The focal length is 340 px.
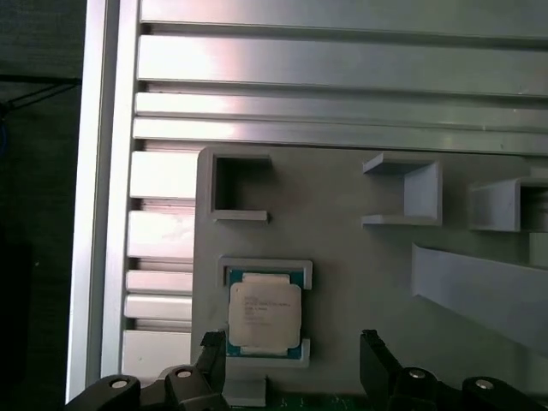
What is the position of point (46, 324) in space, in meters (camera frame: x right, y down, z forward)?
(-0.710, 0.362, 1.058)

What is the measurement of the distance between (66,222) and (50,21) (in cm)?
66.3

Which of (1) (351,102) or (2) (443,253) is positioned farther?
(1) (351,102)

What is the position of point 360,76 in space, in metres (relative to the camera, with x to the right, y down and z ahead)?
(0.060, -0.089, 0.228)

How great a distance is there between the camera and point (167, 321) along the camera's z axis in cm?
22.6

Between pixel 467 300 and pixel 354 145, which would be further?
pixel 354 145

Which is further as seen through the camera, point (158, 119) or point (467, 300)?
point (158, 119)

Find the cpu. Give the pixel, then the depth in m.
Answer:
(264, 312), 0.201 m

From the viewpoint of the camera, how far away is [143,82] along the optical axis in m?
0.23

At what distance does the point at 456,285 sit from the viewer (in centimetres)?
17.0

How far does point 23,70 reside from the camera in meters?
1.10

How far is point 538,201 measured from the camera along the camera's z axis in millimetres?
193

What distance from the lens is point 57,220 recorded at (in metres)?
1.07

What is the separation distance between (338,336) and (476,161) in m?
0.14

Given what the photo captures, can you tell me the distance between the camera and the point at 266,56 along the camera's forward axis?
0.23 metres

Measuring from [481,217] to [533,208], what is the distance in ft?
0.09

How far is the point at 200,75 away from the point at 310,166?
0.10 m

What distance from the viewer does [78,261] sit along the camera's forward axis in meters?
0.23
